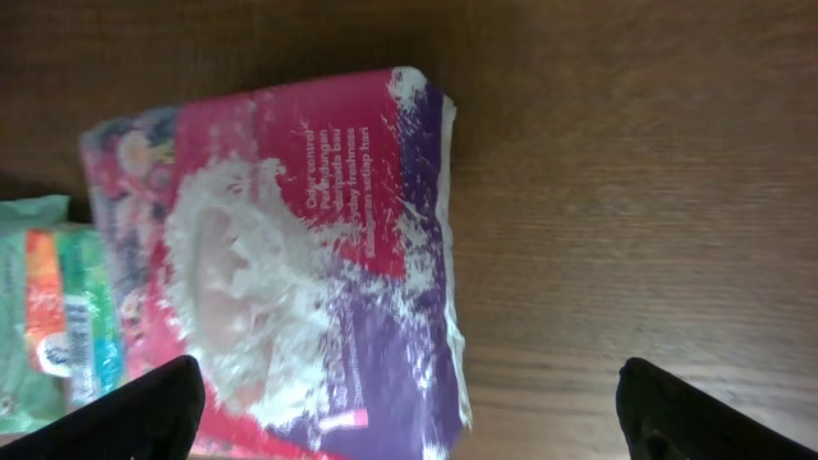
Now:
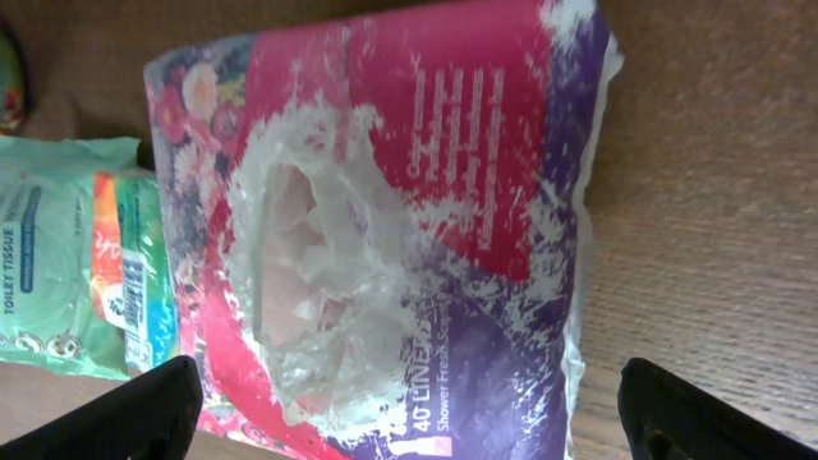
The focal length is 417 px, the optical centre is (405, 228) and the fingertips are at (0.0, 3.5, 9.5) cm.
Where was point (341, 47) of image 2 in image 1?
[249, 116]
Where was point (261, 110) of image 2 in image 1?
[188, 166]
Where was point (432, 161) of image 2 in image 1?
[325, 195]
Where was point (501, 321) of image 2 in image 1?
[390, 309]
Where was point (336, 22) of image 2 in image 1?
[243, 96]
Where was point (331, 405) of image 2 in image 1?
[266, 396]
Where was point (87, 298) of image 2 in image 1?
[21, 352]
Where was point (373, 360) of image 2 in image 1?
[297, 354]
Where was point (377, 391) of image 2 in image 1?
[303, 379]
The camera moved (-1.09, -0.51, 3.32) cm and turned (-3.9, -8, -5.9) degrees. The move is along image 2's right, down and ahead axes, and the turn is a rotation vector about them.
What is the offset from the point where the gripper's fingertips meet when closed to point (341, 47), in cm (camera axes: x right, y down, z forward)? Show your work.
Match in image 1: (249, 116)
Lens distortion: small
Without the rotation = (249, 116) rotated by (3.9, 8, 5.9) degrees = (323, 78)
Shift in y = 78 - 47 = 31 px
Pixels from centre = 78 - 228 = -150 px
Depth = (focal length * move down - pixels from centre * move ahead) / shift = (417 * (-0.51) - (-150) * 3.32) / 31 = (-212.67 - (-498)) / 31 = 285.33 / 31 = 9.2 cm
Right of the camera = (x - centre x) * depth / focal length = (341 - 405) * 9.2 / 417 = -1.4 cm
Down from the camera = (y - centre y) * depth / focal length = (47 - 228) * 9.2 / 417 = -4.0 cm
From the fingertips = (right, down, depth) - fingertips = (-1.4, -4.0, 9.2) - (0.0, 3.5, 9.5) = (-1.4, -7.5, -0.3) cm
Would closing now pinch that exact spot? no
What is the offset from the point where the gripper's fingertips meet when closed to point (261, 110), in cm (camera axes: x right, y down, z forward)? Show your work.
Match in image 1: (188, 166)
Lens distortion: small
Without the rotation = (188, 166) rotated by (3.9, 8, 5.9) degrees = (263, 123)
Shift in y = 123 - 110 = 13 px
Pixels from centre = 123 - 228 = -105 px
Depth = (focal length * move down - pixels from centre * move ahead) / shift = (417 * (-0.51) - (-105) * 3.32) / 13 = (-212.67 - (-348.6)) / 13 = 135.93 / 13 = 10.5 cm
Right of the camera = (x - centre x) * depth / focal length = (261 - 405) * 10.5 / 417 = -3.6 cm
Down from the camera = (y - centre y) * depth / focal length = (110 - 228) * 10.5 / 417 = -3.0 cm
From the fingertips = (right, down, depth) - fingertips = (-3.6, -3.0, 10.5) - (0.0, 3.5, 9.5) = (-3.6, -6.5, 1.0) cm
Would closing now pinch that exact spot? no
